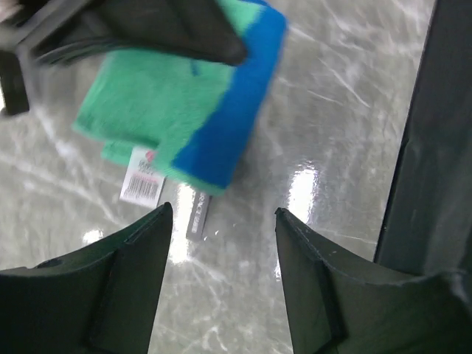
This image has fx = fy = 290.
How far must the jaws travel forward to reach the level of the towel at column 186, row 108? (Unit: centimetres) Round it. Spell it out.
Nine centimetres.
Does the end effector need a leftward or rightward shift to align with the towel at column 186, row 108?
Left.
